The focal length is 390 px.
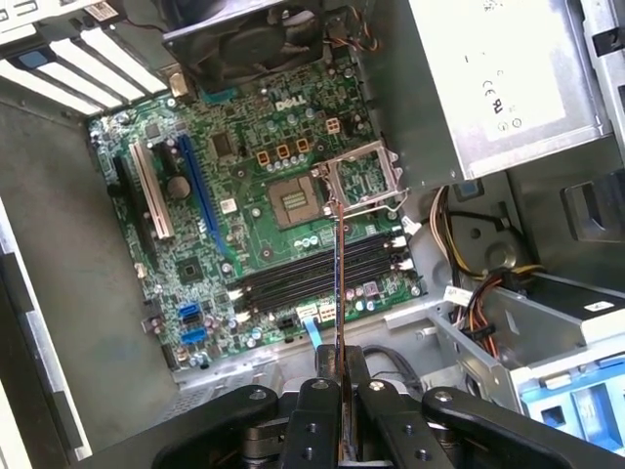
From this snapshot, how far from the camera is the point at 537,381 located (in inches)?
8.17

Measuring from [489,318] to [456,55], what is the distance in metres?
0.226

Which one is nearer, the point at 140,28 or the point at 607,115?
the point at 607,115

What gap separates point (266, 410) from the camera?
103mm

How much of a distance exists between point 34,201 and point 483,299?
1.162 ft

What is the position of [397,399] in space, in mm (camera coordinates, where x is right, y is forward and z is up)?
(25, 113, -47)

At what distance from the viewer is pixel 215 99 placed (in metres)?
0.343

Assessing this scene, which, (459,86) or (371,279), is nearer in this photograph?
(459,86)

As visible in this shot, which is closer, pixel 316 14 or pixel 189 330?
pixel 316 14

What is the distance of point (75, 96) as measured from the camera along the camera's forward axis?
0.997 ft

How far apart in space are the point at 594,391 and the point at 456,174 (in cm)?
13.7

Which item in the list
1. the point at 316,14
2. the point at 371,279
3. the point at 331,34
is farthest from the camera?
the point at 371,279

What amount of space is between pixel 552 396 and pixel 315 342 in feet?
0.609

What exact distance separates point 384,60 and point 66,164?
0.857 feet

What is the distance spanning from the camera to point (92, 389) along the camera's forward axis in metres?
0.257

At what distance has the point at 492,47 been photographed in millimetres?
201

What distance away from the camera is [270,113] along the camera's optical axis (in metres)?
0.344

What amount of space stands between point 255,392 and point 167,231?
261 millimetres

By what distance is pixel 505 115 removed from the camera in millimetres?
203

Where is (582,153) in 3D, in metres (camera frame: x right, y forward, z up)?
(0.165, 0.234, 0.052)

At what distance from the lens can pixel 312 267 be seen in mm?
347

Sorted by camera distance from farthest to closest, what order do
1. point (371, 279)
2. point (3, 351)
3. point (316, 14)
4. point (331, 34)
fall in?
point (371, 279) → point (331, 34) → point (316, 14) → point (3, 351)

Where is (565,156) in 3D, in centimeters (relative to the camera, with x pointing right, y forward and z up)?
(16.7, 25.3, 5.4)
